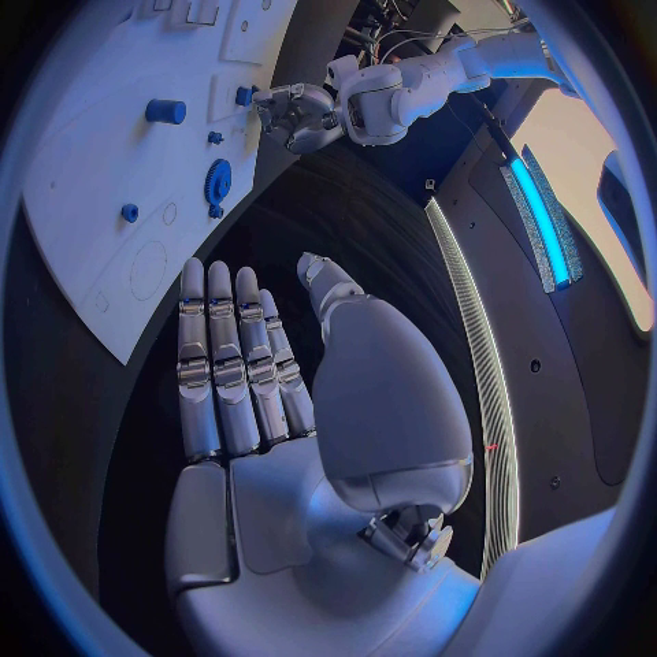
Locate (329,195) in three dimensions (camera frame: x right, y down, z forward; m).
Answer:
(0.045, -0.853, 1.334)

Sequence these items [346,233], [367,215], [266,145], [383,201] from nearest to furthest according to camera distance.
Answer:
1. [266,145]
2. [346,233]
3. [367,215]
4. [383,201]

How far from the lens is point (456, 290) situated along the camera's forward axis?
1.95m

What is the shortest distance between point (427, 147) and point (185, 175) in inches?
137.76

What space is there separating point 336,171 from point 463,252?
5.842 feet

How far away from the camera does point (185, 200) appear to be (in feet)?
0.60

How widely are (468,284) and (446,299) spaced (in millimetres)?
418

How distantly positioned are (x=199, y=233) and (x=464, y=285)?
2.52m

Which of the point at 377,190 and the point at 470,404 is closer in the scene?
the point at 470,404

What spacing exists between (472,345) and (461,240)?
46.68 inches

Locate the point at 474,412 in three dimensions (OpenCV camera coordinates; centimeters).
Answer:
(134.0, 60.9, 124.2)

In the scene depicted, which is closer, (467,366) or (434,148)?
(467,366)

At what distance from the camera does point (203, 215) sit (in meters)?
0.24

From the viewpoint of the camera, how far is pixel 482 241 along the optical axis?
1.59 m

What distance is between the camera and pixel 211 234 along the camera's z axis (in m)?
0.30

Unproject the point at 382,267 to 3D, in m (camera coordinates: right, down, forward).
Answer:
(0.439, -0.356, 1.300)

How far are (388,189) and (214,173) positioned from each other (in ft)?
8.74

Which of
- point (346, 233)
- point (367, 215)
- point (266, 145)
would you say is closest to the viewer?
point (266, 145)

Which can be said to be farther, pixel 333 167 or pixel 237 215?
pixel 333 167

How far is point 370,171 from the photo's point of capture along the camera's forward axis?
7.226 feet

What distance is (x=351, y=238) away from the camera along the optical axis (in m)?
1.24

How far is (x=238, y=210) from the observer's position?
37.6 cm

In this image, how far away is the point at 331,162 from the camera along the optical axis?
169.8 centimetres
